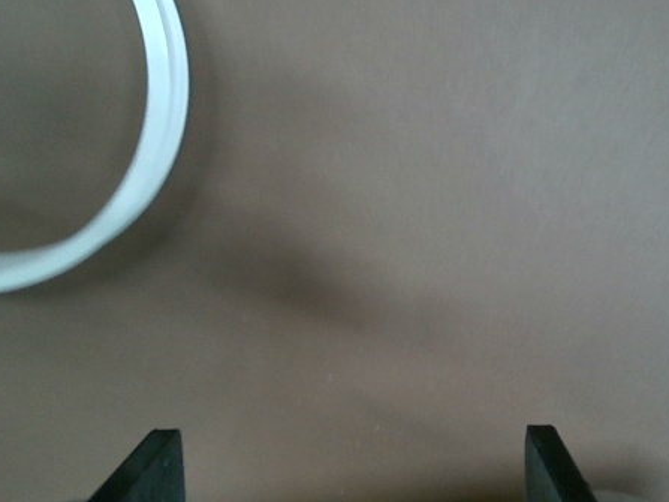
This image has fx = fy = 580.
**Question:** Looking at this photo, what's the depth of the hook @ (151,96)? (Unit: millimeters)
**Answer:** 206 mm.

**Question:** What's the camera's distance to the surface at (327,435)? (Unit: millimeters)
**Answer:** 263 mm.

**Question:** Less than 500 mm from the camera: is that where the surface at (657,239) is? True or false?
**Answer:** True.

**Question:** How far is the surface at (567,391) from me, looking through this camera? (Unit: millimeters)
**Answer:** 257 mm.

**Question:** Can you tell how far the surface at (560,3) is from the camera? (Unit: millimeters)
**Answer:** 209 mm.

